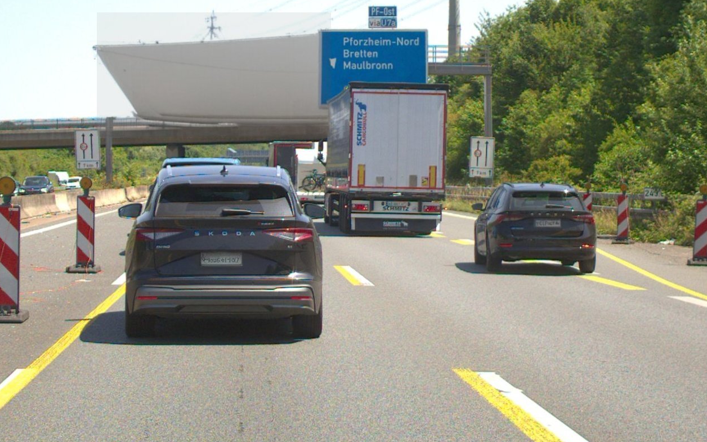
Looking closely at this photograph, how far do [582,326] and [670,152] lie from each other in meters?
33.2

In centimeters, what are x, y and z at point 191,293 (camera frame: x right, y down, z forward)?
(-140, 62, 1660)

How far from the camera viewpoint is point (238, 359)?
1598cm

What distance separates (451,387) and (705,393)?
6.01ft

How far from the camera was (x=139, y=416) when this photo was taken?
12170 millimetres

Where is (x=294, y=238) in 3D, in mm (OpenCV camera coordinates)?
(-512, 151, 16742)

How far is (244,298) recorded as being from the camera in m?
16.6

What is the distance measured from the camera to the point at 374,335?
1829 centimetres

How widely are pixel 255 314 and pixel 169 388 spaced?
3058mm

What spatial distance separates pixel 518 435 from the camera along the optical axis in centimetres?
1150

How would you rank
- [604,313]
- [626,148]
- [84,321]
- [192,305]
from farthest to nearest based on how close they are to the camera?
[626,148]
[604,313]
[84,321]
[192,305]

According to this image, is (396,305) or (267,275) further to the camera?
(396,305)

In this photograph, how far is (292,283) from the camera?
16.6 metres

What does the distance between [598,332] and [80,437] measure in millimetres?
9028

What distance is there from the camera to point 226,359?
52.5 feet

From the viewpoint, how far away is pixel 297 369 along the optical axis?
595 inches

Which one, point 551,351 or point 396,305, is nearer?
point 551,351

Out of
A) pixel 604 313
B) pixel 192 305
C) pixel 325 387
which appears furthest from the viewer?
pixel 604 313

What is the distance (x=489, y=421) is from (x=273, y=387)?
2223 mm

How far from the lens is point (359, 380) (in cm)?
1424

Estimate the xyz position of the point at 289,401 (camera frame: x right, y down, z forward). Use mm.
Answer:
(-431, 1209, 12990)

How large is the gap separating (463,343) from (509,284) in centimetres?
1010

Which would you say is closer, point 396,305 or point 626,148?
point 396,305
